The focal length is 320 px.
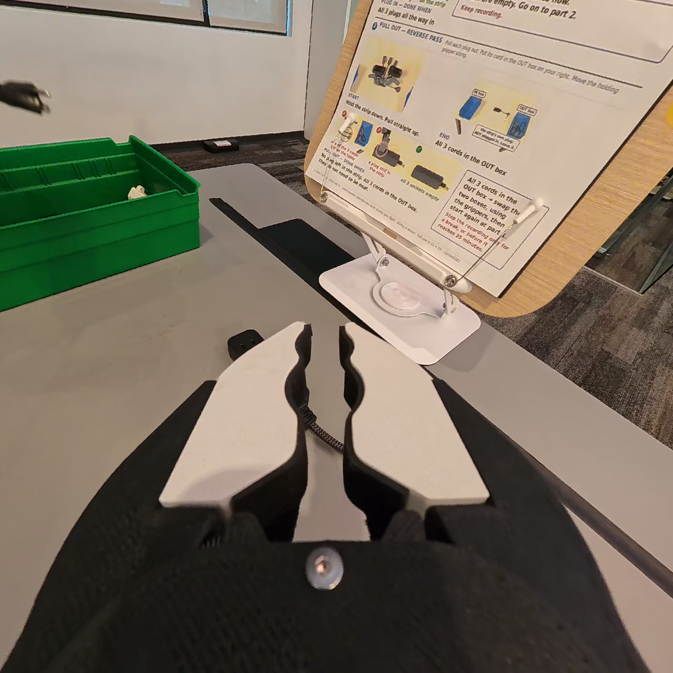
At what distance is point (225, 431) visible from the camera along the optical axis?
3.07 inches

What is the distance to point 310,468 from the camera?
0.307 m

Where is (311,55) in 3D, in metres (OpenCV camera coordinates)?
(-0.230, -2.505, 2.934)

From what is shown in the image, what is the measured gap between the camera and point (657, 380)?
1.572 metres

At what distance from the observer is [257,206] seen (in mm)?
647

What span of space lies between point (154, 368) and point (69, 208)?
0.373 m

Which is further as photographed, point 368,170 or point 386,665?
point 368,170

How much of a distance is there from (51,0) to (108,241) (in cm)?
265.0

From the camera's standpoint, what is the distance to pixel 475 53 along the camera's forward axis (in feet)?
0.951

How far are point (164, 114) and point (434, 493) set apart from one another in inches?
127.42

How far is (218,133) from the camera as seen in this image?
2811 mm

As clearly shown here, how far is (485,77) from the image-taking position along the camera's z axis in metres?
0.288

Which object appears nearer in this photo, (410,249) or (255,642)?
(255,642)

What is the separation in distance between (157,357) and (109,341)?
0.198 ft

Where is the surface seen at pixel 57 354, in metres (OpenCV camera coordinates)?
(-0.308, 0.021, 0.346)

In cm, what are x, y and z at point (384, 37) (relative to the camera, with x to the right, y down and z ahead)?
(4.9, -30.6, 34.0)

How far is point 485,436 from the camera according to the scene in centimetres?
7.8

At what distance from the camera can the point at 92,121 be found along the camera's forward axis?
219.8cm

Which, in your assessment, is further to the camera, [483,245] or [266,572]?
[483,245]

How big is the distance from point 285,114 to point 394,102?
11.173 ft

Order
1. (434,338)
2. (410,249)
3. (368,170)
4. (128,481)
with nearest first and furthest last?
(128,481) < (410,249) < (368,170) < (434,338)

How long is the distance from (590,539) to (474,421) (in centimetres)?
34.6

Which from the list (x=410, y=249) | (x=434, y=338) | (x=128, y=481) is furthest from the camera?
(x=434, y=338)
